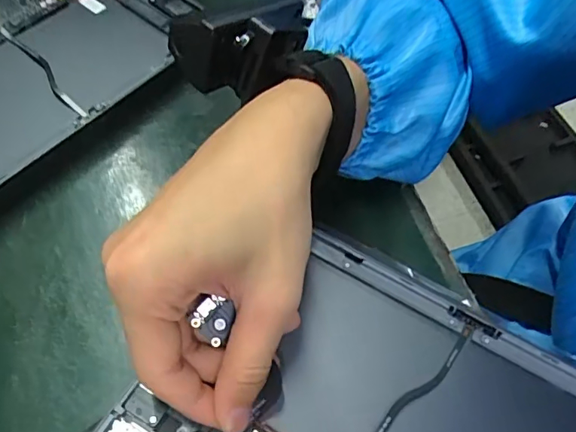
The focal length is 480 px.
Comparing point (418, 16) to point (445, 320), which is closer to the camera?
point (445, 320)

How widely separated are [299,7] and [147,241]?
16.2 cm

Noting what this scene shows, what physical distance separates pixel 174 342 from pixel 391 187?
0.20 m

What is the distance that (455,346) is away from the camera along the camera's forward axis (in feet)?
0.81

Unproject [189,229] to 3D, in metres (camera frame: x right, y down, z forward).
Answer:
(-0.037, 0.006, 0.177)

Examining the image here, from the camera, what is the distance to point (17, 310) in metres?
0.26

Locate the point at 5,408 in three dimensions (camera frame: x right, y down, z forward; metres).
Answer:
(-0.143, 0.097, 0.225)

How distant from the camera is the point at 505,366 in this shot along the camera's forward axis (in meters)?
0.24

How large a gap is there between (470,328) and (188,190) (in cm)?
16.1

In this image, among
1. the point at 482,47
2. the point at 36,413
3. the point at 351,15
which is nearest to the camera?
the point at 36,413

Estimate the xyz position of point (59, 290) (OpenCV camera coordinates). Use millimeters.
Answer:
(-131, 43, 267)

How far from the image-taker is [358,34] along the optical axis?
27.0 centimetres

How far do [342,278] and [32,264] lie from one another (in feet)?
0.59

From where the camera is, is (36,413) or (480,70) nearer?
(36,413)

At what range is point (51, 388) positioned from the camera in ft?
0.77

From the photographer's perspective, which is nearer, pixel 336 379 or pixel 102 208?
pixel 336 379

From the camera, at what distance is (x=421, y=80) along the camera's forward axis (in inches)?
10.97

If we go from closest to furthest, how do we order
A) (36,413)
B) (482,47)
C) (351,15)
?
(36,413) < (351,15) < (482,47)

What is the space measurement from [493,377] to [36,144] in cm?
29.6

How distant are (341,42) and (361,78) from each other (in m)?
0.02

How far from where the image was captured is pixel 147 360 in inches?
7.02

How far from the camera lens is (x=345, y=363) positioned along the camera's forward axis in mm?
249

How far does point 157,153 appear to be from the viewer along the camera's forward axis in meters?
0.33
